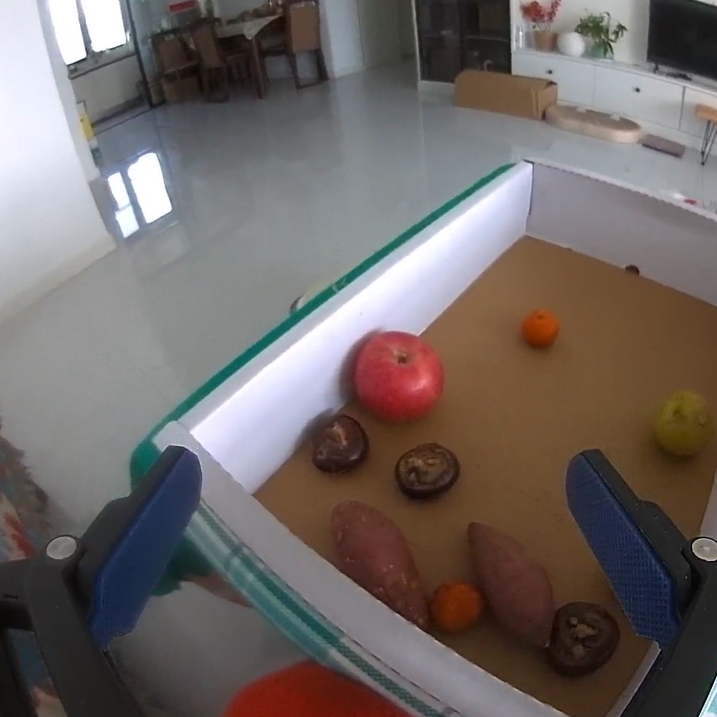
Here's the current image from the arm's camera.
Verify: width of the apple at pixel (396, 368) > 13 centimetres? -> no
So how far away from us is the apple at pixel (396, 368) in this picture? A rough figure will do. Spell it out. -> thirty-two centimetres
Checking: how far is the fruit-print box from my camera right now? A rough figure will do. Spell it out. -> fifty-one centimetres
